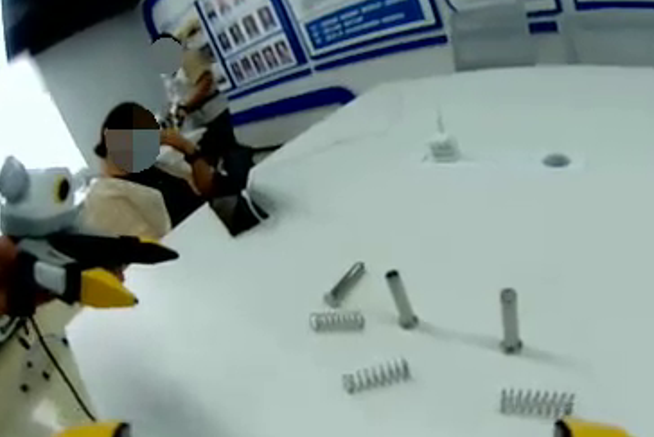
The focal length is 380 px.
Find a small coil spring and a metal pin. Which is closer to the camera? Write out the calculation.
Small coil spring: at (392, 371), depth ≈ 28.2 cm
Metal pin: at (406, 317), depth ≈ 31.4 cm
Comparison: 28.2 < 31.4
Closer to the camera: small coil spring
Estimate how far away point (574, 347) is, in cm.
23.6
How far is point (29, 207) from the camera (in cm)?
23.9
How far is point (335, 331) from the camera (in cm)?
34.8
